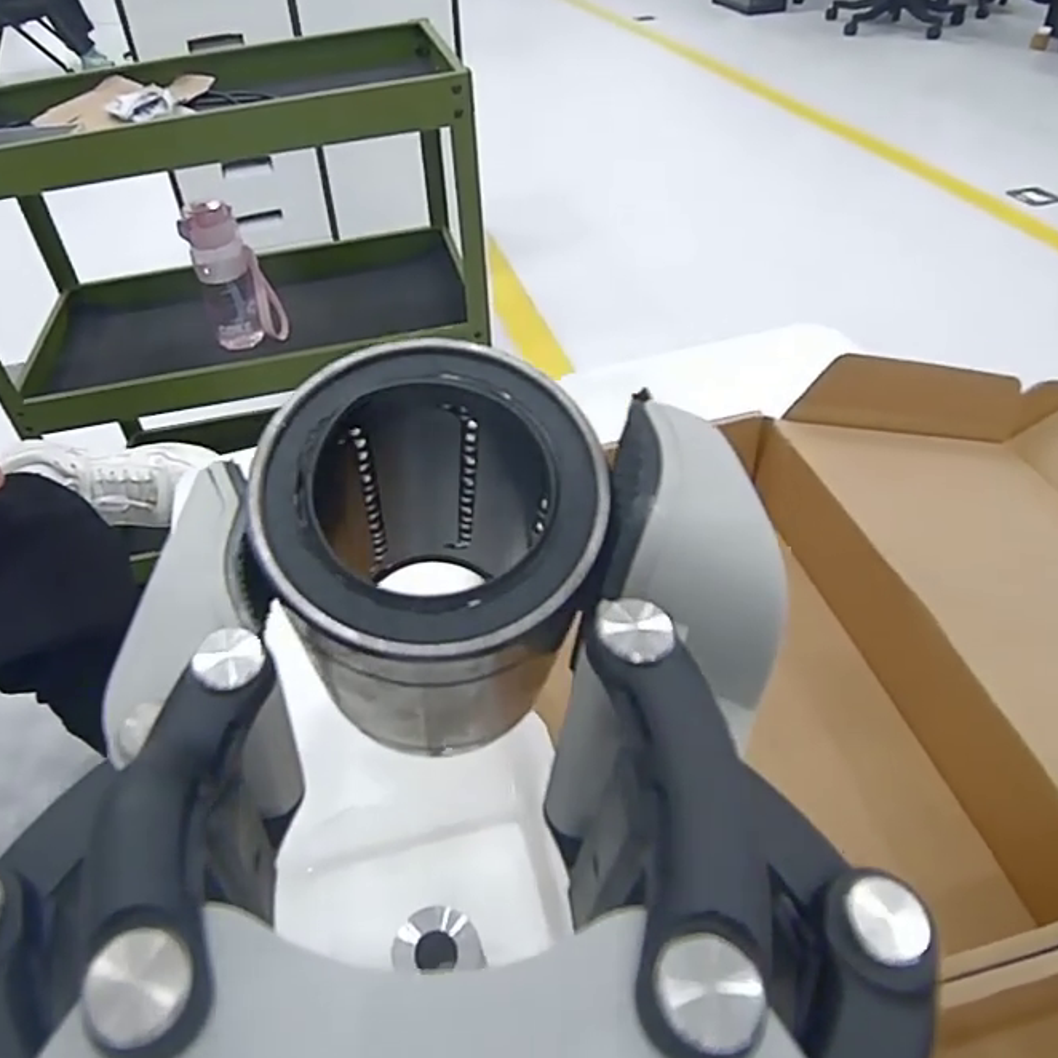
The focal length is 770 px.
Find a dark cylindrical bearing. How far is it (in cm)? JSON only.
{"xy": [409, 451], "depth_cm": 12.9}
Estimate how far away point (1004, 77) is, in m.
2.679
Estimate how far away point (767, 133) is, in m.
2.522
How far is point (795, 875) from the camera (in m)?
0.071
